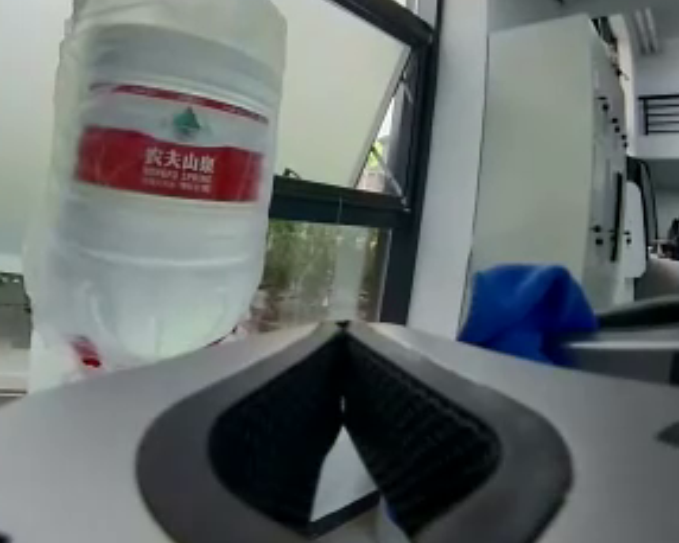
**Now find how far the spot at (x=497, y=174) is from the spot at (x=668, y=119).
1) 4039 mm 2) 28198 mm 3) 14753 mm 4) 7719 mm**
4) 7719 mm

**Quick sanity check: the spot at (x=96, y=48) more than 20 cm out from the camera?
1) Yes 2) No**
1) Yes

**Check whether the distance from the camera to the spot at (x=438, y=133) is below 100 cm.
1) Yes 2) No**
2) No

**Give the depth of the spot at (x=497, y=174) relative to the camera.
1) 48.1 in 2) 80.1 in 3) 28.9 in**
1) 48.1 in

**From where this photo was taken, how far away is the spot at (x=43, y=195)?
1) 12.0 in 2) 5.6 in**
1) 12.0 in

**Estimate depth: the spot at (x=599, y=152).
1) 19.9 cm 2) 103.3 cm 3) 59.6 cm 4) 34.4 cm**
2) 103.3 cm

